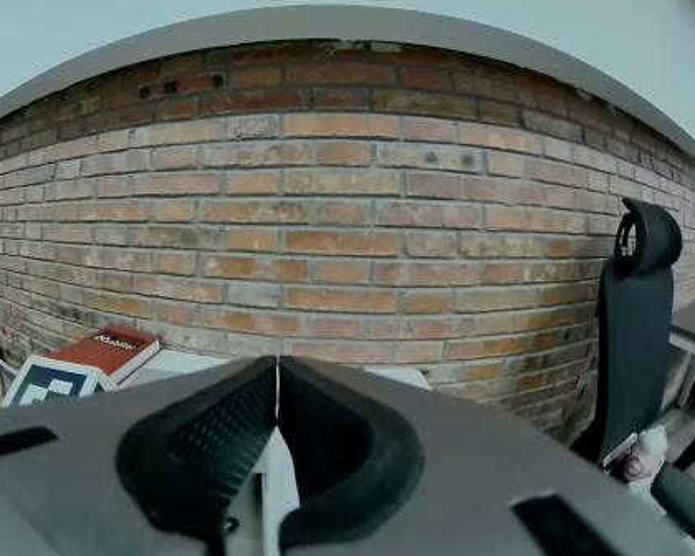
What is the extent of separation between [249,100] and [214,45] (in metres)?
0.136

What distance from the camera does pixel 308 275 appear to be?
1.598ft

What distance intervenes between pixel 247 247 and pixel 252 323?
0.530 feet

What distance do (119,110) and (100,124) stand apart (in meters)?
0.072

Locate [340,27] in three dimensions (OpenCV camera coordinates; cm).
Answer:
(1.4, -42.9, 30.8)

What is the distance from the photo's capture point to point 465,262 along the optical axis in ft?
1.703

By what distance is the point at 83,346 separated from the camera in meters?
0.346

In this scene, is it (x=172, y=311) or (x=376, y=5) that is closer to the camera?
(x=376, y=5)

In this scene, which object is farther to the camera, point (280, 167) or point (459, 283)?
point (459, 283)

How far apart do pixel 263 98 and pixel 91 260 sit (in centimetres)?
57.5

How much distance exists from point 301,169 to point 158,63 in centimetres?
43.9

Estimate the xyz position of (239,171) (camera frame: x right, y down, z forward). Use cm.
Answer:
(-20.6, -20.5, 42.1)

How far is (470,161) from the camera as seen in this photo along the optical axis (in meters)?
0.469

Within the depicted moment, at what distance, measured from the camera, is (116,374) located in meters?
0.330

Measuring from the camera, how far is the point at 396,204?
1.552 ft

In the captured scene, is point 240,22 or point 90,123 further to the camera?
point 90,123

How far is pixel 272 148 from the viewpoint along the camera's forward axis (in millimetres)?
417

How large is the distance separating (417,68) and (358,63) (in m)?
0.126

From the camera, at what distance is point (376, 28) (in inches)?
12.43

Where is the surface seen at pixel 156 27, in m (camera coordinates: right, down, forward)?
(-0.307, -0.425, 0.208)

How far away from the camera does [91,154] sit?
34.9 centimetres
